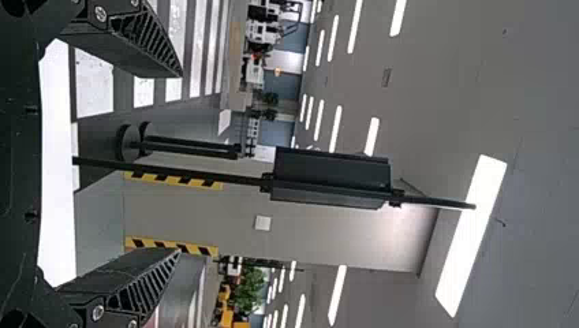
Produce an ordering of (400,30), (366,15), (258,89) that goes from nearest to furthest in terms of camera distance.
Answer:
(400,30) → (366,15) → (258,89)

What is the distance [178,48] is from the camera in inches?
126.09

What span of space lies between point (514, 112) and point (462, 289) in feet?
4.304

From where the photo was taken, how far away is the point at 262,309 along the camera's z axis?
8.801 metres

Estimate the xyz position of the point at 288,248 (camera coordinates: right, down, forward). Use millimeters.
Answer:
(-13, 738, 2546)

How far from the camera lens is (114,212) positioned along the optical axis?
7.288ft

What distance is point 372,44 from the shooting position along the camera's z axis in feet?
16.094

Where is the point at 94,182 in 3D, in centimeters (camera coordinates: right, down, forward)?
(-128.0, 13.1, 192.1)

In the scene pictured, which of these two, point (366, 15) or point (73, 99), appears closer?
point (73, 99)

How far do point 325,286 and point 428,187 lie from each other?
3166 millimetres

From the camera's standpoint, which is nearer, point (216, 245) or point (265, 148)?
point (216, 245)

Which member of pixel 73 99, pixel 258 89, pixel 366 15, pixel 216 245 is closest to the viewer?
pixel 73 99

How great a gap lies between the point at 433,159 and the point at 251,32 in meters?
7.027

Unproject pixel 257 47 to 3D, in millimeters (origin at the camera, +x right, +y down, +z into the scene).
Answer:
(-947, -3326, 8499)

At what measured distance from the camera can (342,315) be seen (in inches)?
183.02

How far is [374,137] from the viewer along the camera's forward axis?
4.294 metres

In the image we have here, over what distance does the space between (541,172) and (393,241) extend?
48.69 inches

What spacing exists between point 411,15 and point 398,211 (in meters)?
2.500

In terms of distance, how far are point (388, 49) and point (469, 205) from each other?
3066mm

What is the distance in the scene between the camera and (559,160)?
1.603 meters

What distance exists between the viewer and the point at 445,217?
8.141 ft

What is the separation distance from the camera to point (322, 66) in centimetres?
859.9

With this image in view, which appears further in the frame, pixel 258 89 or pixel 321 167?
pixel 258 89
